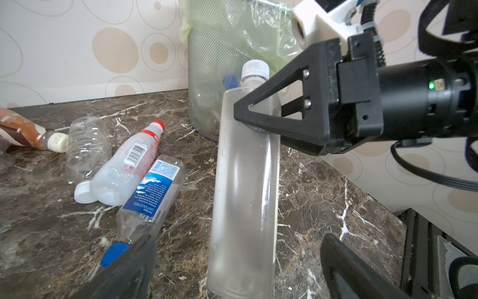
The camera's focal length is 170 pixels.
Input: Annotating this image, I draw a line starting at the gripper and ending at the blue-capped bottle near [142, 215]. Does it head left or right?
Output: Left
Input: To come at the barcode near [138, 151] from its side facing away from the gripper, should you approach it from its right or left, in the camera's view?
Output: Left
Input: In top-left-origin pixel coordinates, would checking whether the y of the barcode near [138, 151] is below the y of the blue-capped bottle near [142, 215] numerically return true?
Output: Yes
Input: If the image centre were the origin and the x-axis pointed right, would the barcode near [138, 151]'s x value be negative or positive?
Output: Negative
